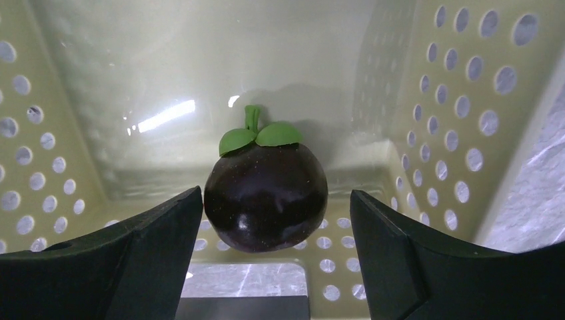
Which direction, left or right, would a camera pan that heads away from the basket at x=414, y=83?
=> left
Would shoving the basket at x=414, y=83 leftward bring it closer to the middle of the picture?
=> yes
